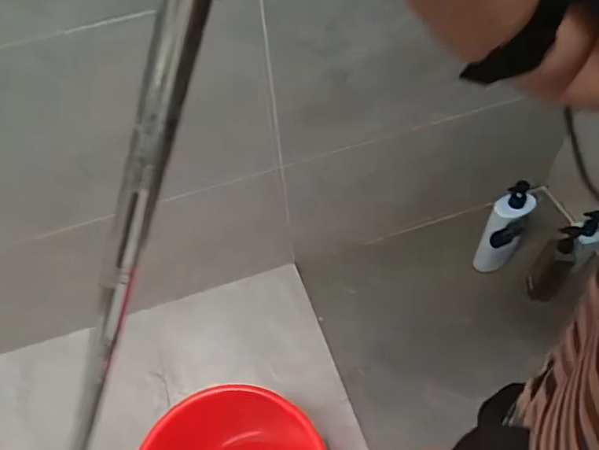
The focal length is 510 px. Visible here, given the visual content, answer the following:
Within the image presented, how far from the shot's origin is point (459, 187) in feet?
4.68

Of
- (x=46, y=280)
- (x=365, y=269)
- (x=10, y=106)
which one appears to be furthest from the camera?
(x=365, y=269)

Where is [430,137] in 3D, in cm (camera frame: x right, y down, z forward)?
(31.3, -20.9, 121.7)

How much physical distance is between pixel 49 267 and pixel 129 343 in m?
0.26

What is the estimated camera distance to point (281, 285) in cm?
137.4

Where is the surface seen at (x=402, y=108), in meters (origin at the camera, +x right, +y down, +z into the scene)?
(0.220, -0.248, 1.090)

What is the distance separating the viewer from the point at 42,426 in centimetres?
116.7

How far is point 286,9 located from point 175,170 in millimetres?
394

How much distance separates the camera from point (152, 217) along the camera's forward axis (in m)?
1.13

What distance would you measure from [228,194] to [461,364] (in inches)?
27.00

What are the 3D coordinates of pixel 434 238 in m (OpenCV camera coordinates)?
(0.371, 0.038, 1.402)

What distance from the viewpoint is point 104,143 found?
0.91 m

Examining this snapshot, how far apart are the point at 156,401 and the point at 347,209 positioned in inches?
26.11

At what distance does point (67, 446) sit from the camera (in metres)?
1.10

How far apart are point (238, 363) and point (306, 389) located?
180 millimetres

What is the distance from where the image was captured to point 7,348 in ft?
4.10

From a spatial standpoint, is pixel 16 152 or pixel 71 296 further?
pixel 71 296

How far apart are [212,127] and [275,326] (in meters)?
0.55

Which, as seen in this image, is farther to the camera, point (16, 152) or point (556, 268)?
point (556, 268)

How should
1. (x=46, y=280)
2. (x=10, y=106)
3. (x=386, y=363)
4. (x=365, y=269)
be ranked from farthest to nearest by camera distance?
(x=365, y=269), (x=386, y=363), (x=46, y=280), (x=10, y=106)

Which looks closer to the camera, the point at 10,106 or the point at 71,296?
the point at 10,106

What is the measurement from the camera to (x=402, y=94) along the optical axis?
104.1 cm

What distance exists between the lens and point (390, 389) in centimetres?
120.8
